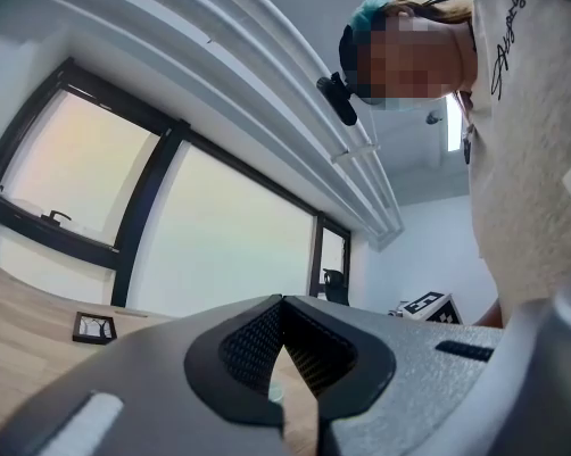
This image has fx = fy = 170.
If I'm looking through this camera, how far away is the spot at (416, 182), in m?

about 2.893 meters

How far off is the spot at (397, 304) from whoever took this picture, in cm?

about 255.9 centimeters

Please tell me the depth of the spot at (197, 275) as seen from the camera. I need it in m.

about 1.026 meters

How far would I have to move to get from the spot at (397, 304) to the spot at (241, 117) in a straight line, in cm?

about 338.4 centimeters

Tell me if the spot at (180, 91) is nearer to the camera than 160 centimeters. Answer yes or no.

yes

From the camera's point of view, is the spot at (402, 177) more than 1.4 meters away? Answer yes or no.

yes

